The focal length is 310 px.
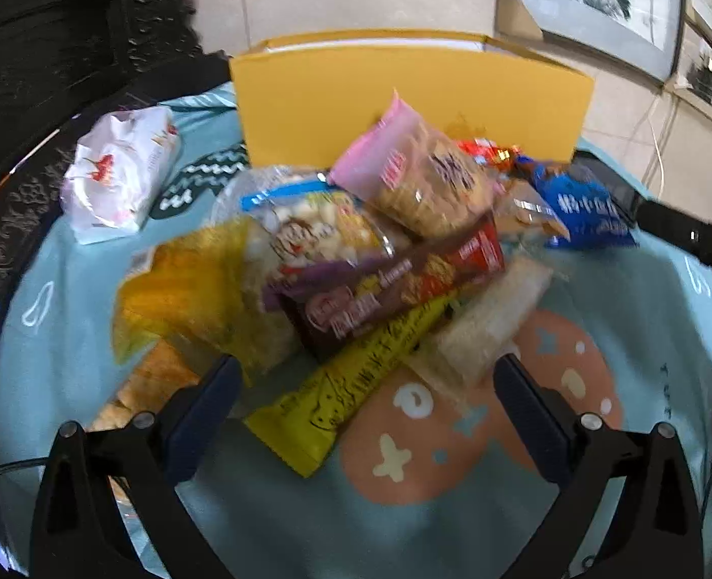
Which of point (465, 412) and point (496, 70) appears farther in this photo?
point (496, 70)

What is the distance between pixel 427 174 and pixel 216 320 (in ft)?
0.430

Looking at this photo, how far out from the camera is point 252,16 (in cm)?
36.1

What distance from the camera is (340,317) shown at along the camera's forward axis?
132 millimetres

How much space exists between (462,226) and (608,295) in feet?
0.430

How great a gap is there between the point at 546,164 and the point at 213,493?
33.5 centimetres

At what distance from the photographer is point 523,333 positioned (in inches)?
6.34

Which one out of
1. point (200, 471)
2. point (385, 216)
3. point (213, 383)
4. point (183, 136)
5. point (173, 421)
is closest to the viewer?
point (173, 421)

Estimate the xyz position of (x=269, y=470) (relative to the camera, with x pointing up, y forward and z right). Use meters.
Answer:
(-0.082, 0.121, -0.040)

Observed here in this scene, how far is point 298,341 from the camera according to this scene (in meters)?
0.145

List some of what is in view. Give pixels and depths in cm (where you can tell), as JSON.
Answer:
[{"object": "blue cookie bag", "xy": [584, 208], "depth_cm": 19.0}, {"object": "pink cracker bag", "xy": [417, 173], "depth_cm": 15.7}, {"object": "white tissue pack", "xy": [118, 173], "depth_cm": 22.0}, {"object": "open yellow box", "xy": [407, 97]}, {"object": "long yellow packet", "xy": [356, 381], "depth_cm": 13.3}]

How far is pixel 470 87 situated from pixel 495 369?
0.210 metres

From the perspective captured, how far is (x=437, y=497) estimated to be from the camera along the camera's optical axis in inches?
4.37

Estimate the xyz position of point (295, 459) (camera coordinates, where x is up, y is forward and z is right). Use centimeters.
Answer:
(-7.4, 11.8, -2.6)

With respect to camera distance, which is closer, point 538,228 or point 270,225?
point 270,225

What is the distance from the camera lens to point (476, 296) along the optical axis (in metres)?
0.149

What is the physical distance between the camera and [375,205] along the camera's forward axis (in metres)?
0.164

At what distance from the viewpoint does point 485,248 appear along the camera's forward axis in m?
0.151
